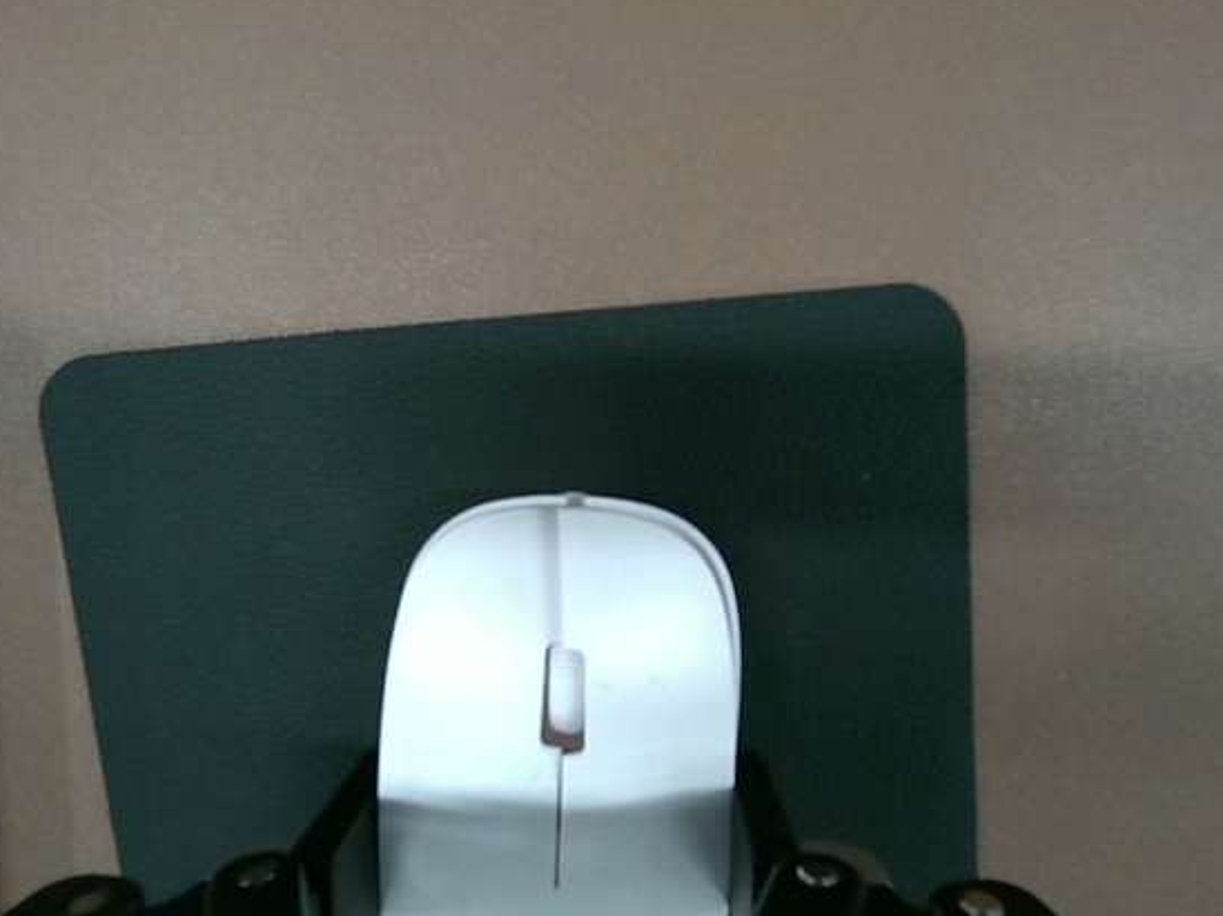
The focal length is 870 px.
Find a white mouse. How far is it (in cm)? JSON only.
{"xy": [566, 665], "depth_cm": 14.2}
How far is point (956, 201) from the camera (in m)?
0.149
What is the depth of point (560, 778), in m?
0.141
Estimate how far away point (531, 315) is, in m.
0.151
